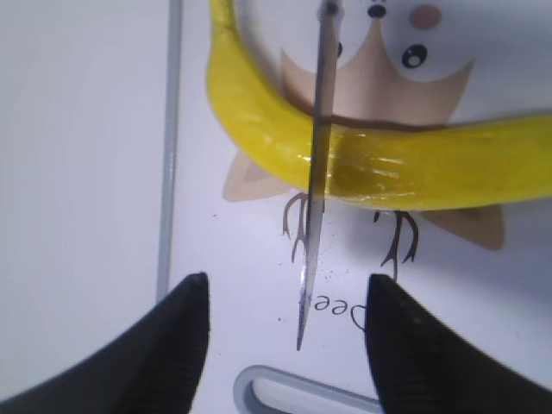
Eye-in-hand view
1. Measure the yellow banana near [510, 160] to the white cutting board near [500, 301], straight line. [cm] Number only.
7.7
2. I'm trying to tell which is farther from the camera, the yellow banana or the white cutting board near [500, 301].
white cutting board
